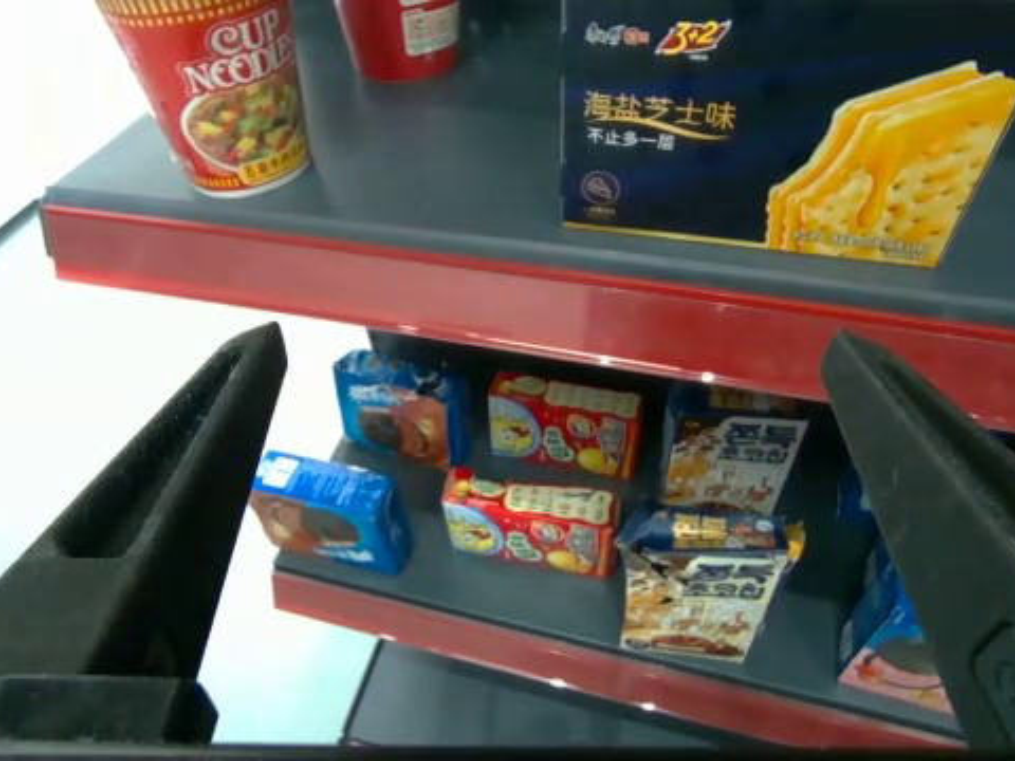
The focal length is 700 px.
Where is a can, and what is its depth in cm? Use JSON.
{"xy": [210, 49], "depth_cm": 30.2}
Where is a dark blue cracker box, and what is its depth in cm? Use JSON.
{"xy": [783, 125], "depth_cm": 26.5}
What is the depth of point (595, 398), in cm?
65.0
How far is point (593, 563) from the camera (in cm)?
61.5
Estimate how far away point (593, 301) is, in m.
0.31
